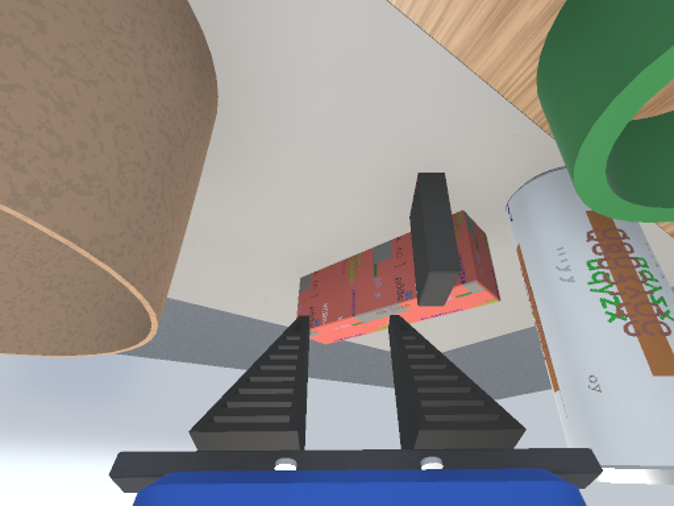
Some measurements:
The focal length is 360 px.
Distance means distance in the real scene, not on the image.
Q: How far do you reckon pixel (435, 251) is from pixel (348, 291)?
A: 0.098 m
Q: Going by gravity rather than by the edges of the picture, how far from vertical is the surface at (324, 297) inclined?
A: 0 degrees
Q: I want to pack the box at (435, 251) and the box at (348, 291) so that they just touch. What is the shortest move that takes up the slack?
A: 0.006 m
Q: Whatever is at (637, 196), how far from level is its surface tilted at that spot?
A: 89 degrees
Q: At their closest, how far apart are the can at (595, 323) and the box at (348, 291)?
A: 0.018 m
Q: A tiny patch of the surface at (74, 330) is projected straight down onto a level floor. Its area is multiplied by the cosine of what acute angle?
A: 90 degrees
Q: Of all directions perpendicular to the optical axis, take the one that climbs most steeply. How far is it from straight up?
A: 31 degrees
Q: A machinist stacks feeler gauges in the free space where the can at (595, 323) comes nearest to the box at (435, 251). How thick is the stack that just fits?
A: 0.037 m
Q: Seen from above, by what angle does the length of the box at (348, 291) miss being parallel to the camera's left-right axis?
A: 42 degrees
